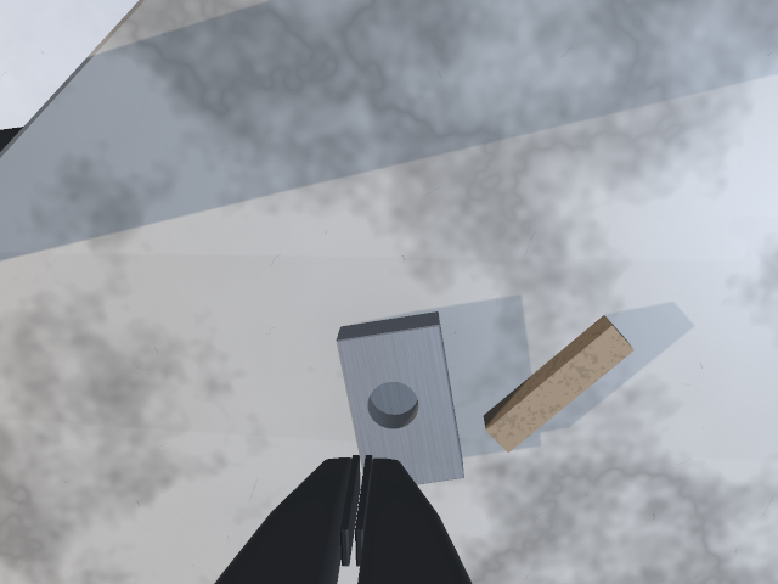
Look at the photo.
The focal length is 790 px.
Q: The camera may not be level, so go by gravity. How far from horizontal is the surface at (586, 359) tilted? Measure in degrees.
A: 0
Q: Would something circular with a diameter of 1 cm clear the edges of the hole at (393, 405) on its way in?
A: Yes
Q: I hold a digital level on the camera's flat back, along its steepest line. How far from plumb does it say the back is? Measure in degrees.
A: 74
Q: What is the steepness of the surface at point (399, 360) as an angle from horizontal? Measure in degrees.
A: 0
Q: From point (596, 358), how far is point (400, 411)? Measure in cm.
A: 8
